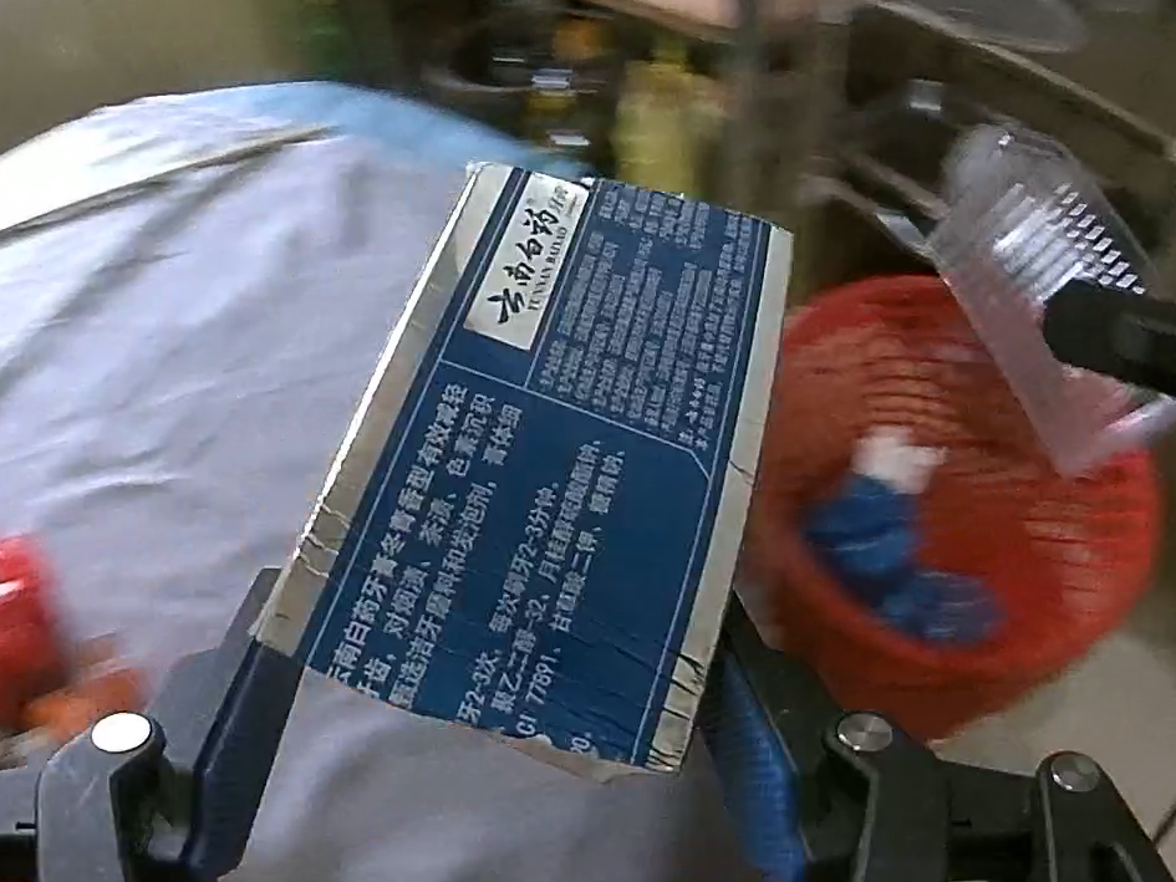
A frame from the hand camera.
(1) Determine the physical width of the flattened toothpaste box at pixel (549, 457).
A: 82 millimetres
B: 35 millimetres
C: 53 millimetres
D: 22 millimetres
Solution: C
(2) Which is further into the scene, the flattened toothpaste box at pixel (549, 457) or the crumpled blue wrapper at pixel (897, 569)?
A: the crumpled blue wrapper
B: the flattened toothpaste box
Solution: A
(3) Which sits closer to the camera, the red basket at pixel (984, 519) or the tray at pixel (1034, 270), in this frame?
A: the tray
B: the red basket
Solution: A
